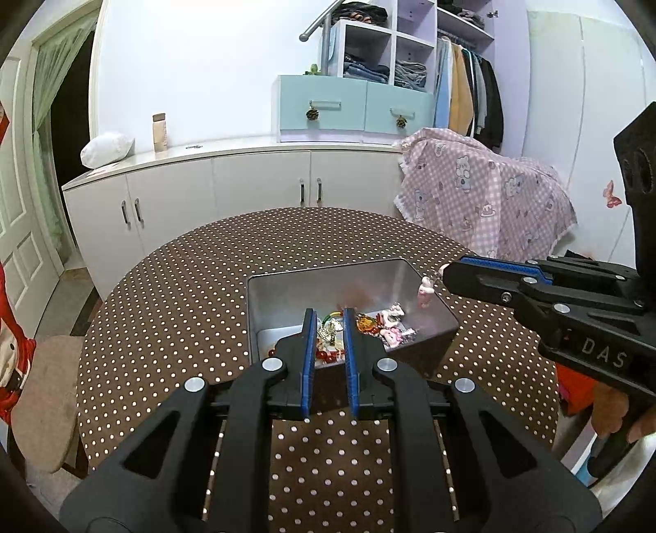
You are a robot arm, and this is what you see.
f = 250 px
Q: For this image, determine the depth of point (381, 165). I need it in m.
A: 1.017 m.
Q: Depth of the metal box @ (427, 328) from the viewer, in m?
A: 0.197 m.
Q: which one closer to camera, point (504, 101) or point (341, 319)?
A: Point (341, 319).
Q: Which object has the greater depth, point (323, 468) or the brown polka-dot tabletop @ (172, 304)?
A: The brown polka-dot tabletop @ (172, 304).
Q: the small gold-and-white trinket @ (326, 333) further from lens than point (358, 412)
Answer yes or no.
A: Yes.
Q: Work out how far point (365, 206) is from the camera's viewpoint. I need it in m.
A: 1.097 m.
